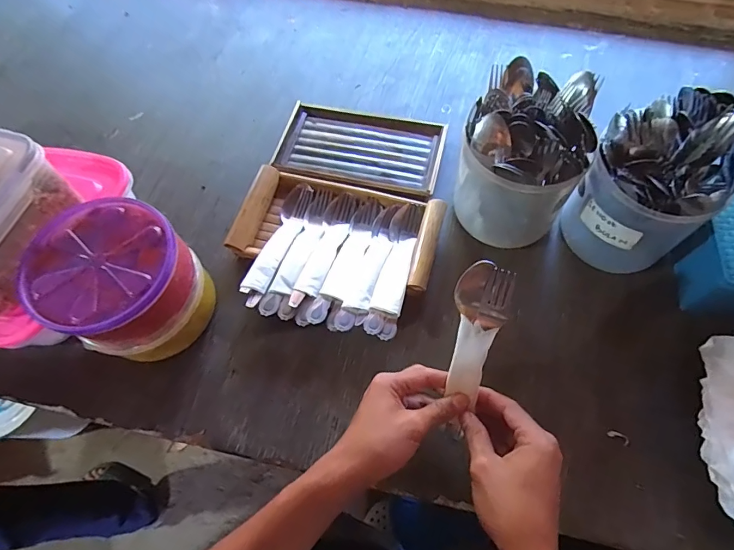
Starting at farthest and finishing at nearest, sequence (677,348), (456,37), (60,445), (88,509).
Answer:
(60,445) → (88,509) → (456,37) → (677,348)

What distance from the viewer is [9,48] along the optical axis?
0.73 metres

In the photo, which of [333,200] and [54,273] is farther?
[333,200]

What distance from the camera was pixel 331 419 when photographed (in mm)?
469

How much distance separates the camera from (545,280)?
0.52m

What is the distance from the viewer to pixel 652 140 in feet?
1.34

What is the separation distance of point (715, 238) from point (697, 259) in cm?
3.4

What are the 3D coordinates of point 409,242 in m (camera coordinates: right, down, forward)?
(0.055, -0.040, 0.523)

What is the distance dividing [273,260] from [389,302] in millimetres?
149

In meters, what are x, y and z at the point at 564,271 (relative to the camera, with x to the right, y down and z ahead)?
(0.251, -0.005, 0.519)

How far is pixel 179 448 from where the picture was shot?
141.9 cm

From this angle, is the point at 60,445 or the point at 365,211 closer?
the point at 365,211

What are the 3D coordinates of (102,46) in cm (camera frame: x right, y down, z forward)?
(-44.1, -38.7, 75.6)

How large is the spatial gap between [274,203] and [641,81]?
0.59m

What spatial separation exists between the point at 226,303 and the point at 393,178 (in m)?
0.27

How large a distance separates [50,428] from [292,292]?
1283mm

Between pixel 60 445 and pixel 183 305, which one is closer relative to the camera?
pixel 183 305

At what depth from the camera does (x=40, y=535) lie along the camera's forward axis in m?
1.02

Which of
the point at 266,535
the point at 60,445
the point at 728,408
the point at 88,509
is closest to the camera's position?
the point at 266,535

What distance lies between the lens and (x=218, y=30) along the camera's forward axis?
2.479ft

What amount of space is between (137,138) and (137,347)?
1.171 ft

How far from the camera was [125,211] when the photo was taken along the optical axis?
45.2cm

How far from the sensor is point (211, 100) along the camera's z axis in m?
0.69
